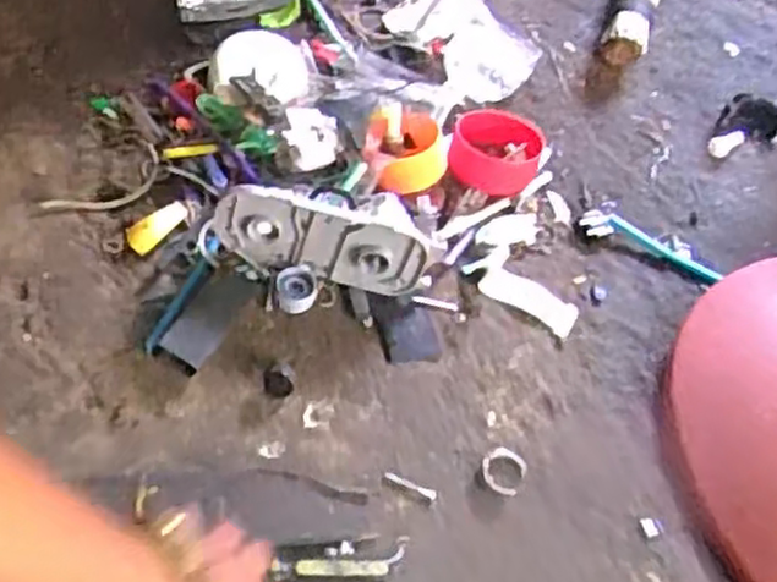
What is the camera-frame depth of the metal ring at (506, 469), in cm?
75.5
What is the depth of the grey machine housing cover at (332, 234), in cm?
83.8
